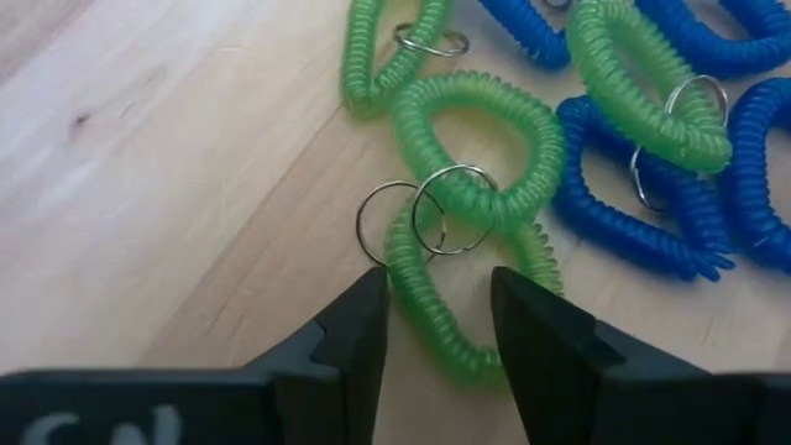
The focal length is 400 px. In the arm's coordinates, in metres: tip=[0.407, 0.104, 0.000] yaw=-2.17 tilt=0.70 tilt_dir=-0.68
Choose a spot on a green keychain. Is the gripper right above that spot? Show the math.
Green keychain: at (425, 291)
Where the gripper would land: (433, 291)
Error right in the image ≈ -0.001 m
Error up in the image ≈ 0.000 m
Image right, in the arm's axes = (cos(yaw), sin(yaw)) = (cos(-2.17), sin(-2.17)) = (-0.564, -0.826)
Image up, in the arm's axes = (-sin(yaw), cos(yaw)) = (0.826, -0.564)
Move = error right × image right + error up × image up = -0.001 × (-0.564, -0.826) + 0.000 × (0.826, -0.564) = (0.001, 0.001) m
Target = tip + move = (0.407, 0.104) + (0.001, 0.001) = (0.408, 0.105) m
Length of the move = √(0.001² + 0.001²) = 0.001 m
Lined up (within 0.02 m)? 0.001 < 0.02, so yes
